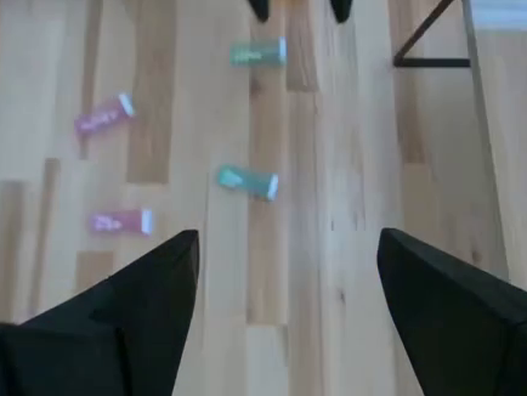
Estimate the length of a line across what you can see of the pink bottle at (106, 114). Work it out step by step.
True size ≈ 6.8 cm
Opposite edges: (75, 130), (131, 102)
Size in pixels = √((131 − 75)² + (130 − 102)²) = 63 px
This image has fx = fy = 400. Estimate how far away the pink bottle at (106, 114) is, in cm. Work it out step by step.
Distance = focal length × true size / size in pixels = 400 × 6.8 / 63 = 43.2 cm
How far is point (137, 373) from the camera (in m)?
0.065
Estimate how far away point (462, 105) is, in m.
0.476
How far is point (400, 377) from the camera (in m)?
0.406
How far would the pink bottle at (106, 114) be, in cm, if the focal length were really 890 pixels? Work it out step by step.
Distance = focal length × true size / size in pixels = 890 × 6.8 / 63 = 96.1 cm
